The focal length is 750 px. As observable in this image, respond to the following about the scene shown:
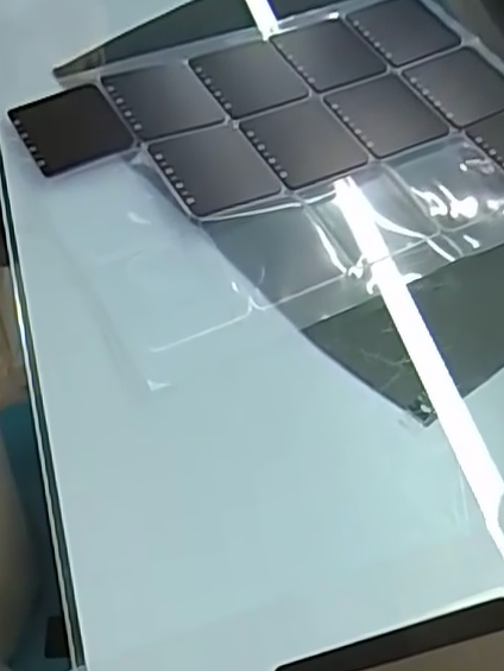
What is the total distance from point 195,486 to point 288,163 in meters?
0.171

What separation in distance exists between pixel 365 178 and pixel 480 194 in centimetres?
5.8

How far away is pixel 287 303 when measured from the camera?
1.105 ft

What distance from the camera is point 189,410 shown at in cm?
31.9

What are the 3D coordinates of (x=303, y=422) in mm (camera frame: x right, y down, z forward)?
(22, 38, 321)

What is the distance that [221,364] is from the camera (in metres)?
0.320

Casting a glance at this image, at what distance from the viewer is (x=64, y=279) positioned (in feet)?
1.129

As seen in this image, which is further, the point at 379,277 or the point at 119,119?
the point at 119,119

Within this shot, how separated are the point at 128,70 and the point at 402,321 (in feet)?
0.694

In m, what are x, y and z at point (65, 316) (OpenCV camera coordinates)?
(-0.083, -0.008, 0.335)

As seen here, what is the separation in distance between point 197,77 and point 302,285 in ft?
0.490

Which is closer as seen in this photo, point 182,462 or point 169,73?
point 182,462

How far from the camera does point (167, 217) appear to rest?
0.364 m

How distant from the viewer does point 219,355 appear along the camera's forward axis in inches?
12.63

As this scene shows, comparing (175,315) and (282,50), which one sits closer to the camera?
(175,315)

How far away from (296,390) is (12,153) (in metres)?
0.196

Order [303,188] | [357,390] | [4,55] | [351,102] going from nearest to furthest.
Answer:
[357,390] → [303,188] → [351,102] → [4,55]

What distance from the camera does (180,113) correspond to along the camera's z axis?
0.401 meters

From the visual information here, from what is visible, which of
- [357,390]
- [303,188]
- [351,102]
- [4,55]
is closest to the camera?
[357,390]

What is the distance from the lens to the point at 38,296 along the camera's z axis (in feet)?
1.121

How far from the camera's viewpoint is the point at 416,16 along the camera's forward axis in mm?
475

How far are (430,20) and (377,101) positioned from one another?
8.5 cm

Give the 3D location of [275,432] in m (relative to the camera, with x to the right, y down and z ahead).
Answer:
(0.010, 0.043, 0.322)
